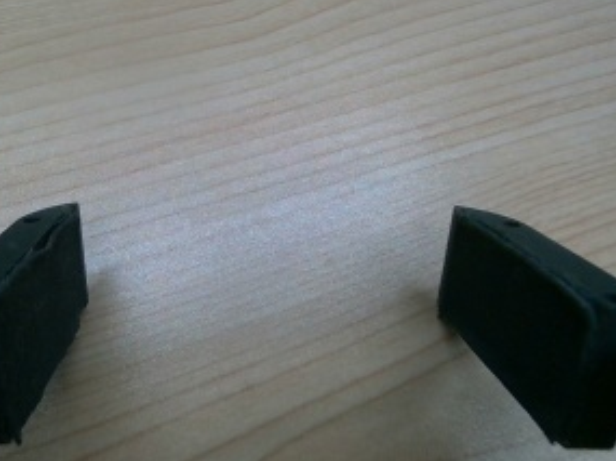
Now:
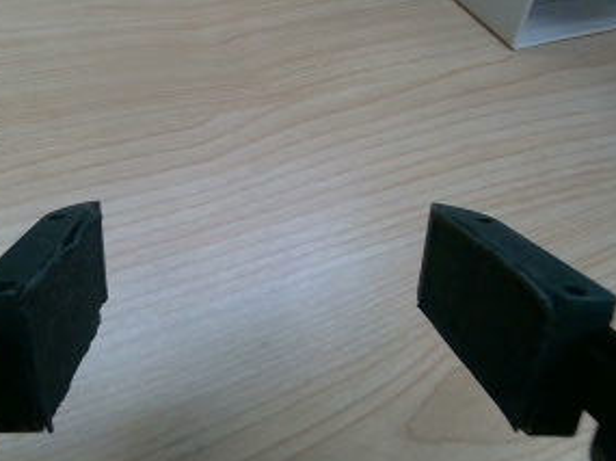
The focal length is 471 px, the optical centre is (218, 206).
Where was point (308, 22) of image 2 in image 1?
out of view
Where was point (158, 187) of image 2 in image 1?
[191, 70]
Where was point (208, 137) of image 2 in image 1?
[252, 11]
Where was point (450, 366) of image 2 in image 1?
hidden
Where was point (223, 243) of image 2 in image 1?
[273, 137]
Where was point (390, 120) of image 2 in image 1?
out of view
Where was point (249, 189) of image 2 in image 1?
[305, 73]
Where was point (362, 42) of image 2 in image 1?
out of view
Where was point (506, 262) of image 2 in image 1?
on the gripper
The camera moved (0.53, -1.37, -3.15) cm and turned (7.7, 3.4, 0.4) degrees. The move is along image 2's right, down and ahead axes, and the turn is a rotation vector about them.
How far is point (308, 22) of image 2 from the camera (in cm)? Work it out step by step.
Match in image 1: out of view, so can't triangulate
Depth by eye ~ 23.8 cm
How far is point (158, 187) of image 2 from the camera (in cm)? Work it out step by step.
Match in image 1: (191, 70)
Lens distortion: small
Without the rotation = (191, 70) rotated by (-7.7, -3.4, -0.4) degrees = (163, 136)
Shift in y = 136 - 187 = -51 px
Pixels from centre = 136 - 206 = -70 px
Depth = (focal length * move down - pixels from centre * move ahead) / shift = (471 * (-1.37) - (-70) * (-3.15)) / (-51) = (-645.27 - 220.5) / (-51) = -865.77 / (-51) = 17.0 cm
